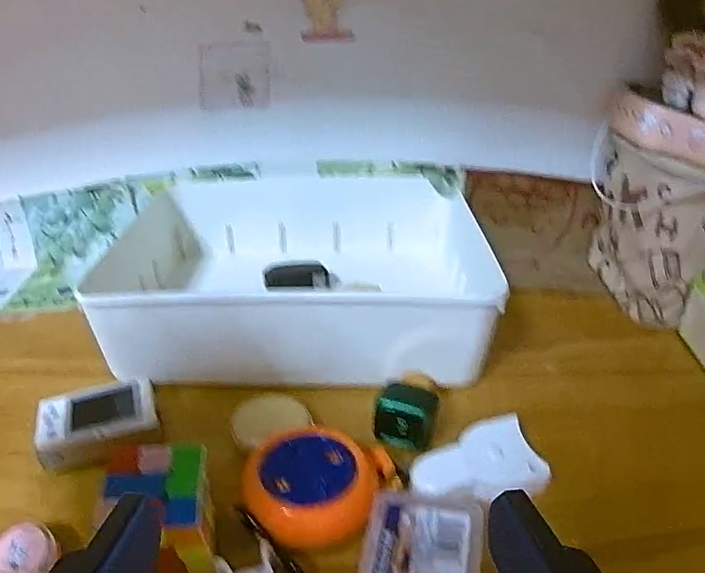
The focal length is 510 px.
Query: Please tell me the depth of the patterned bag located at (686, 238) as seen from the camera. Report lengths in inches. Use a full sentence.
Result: Measured from the camera, the patterned bag located at (686, 238) is 15.7 inches away.
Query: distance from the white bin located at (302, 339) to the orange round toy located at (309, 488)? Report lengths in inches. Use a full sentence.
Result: The distance from the white bin located at (302, 339) to the orange round toy located at (309, 488) is 4.5 inches.
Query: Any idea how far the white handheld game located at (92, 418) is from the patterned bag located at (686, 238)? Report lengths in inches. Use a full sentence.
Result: The white handheld game located at (92, 418) and the patterned bag located at (686, 238) sit about 19.9 inches from each other.
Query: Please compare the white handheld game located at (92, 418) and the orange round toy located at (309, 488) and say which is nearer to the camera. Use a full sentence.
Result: Of the white handheld game located at (92, 418) and the orange round toy located at (309, 488), nearest the camera position is the orange round toy.
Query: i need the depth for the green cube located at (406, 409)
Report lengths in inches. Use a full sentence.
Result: The green cube located at (406, 409) sits 11.9 inches from the camera.
